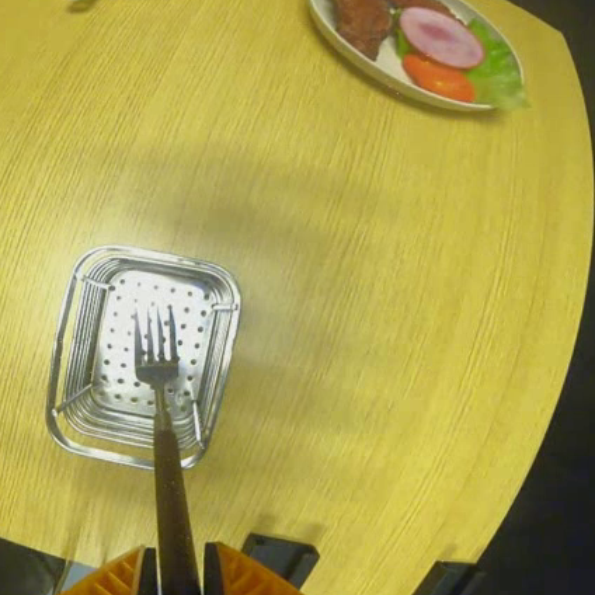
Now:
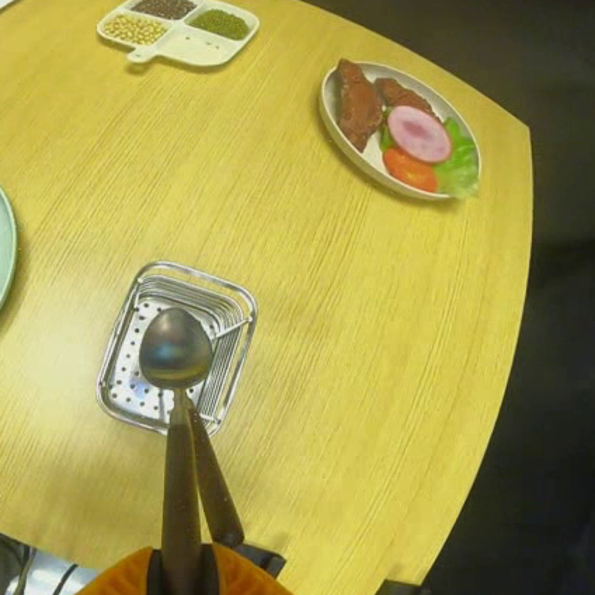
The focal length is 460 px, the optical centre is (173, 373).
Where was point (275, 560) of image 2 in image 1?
[309, 551]
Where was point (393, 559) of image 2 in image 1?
[446, 539]
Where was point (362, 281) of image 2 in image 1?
[395, 217]
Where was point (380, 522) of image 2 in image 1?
[431, 502]
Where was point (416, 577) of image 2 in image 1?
[471, 556]
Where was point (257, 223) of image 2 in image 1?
[252, 159]
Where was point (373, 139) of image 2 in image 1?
[386, 45]
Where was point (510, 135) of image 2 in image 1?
[544, 38]
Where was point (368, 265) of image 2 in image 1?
[400, 197]
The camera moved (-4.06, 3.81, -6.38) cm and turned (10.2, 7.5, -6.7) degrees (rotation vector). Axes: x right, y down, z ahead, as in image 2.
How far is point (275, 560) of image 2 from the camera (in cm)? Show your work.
Same point in image 1: (309, 551)
Lens distortion: too large to triangulate
Depth by eye ≈ 33.8 cm
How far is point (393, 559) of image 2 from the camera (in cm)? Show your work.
Same point in image 1: (446, 539)
Lens distortion: too large to triangulate
Depth by eye ≈ 36.0 cm
